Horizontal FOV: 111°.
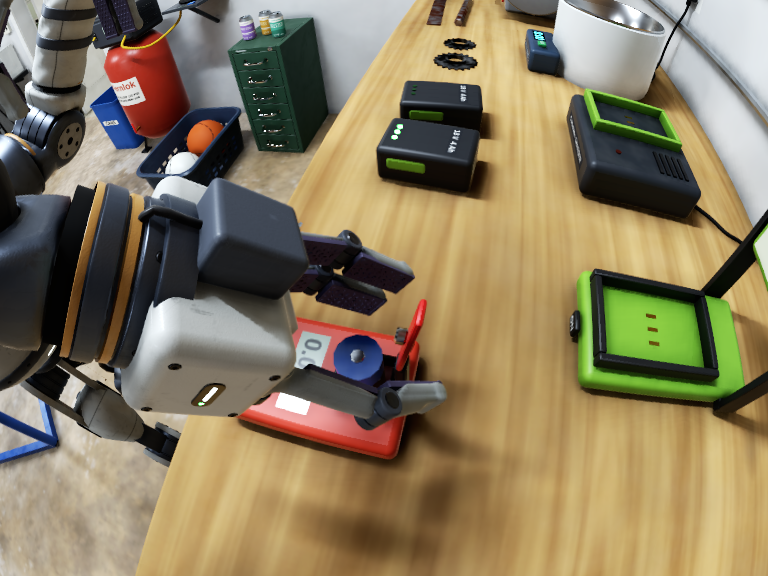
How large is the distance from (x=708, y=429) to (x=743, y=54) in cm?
62.9

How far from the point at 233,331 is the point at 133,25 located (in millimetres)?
327

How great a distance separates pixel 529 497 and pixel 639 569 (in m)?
0.127

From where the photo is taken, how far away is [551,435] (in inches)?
11.75

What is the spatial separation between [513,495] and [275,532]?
192 mm

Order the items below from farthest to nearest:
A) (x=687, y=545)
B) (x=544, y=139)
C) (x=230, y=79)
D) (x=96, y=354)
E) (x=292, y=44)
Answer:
(x=230, y=79), (x=292, y=44), (x=544, y=139), (x=687, y=545), (x=96, y=354)

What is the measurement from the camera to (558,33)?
596mm

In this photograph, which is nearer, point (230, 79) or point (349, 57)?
point (349, 57)

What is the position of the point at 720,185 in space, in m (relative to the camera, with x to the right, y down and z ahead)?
(0.548, -0.167, 0.467)

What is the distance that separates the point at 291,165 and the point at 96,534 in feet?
6.137

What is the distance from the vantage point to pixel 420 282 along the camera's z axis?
0.392 m

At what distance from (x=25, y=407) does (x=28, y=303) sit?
1980 mm

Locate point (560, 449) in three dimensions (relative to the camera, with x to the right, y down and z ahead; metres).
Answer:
(0.148, 0.135, 0.291)

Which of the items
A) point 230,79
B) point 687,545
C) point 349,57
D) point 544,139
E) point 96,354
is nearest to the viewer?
point 96,354

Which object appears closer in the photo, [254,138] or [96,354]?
[96,354]

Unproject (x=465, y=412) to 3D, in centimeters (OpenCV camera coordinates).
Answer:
(6.8, 10.4, 31.6)

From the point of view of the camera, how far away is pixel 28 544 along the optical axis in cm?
88.0

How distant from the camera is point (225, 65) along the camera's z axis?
1995 mm

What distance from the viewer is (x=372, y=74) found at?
0.651 meters

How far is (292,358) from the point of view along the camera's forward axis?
0.427 ft

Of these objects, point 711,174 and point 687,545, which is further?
point 711,174

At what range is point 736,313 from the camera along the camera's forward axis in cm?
34.3

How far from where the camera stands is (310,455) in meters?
0.302
